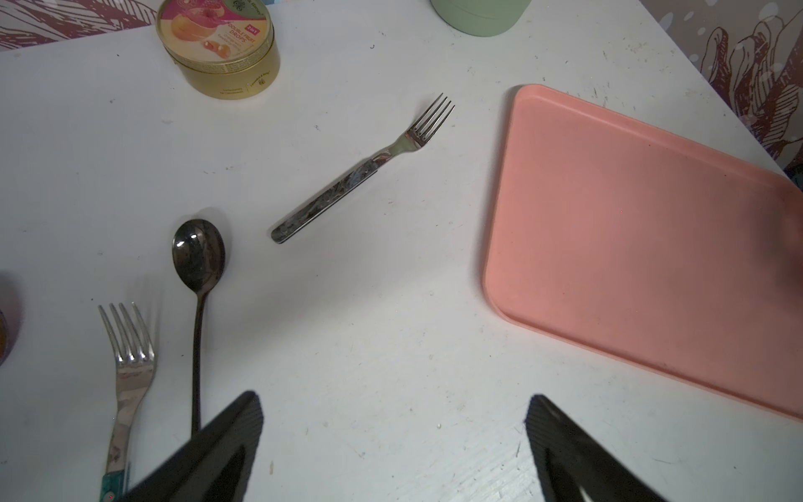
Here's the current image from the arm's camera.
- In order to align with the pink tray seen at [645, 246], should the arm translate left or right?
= right
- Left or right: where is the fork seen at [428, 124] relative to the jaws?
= right
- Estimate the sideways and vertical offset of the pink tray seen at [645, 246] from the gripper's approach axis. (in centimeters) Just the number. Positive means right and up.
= 26.8, -5.0
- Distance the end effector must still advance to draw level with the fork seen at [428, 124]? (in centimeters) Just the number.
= 27.4
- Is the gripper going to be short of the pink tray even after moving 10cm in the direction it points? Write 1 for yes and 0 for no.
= 1
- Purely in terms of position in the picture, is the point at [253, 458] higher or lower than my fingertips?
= lower
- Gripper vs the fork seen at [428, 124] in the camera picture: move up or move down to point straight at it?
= up
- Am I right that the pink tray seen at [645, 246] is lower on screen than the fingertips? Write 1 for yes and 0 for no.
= 0
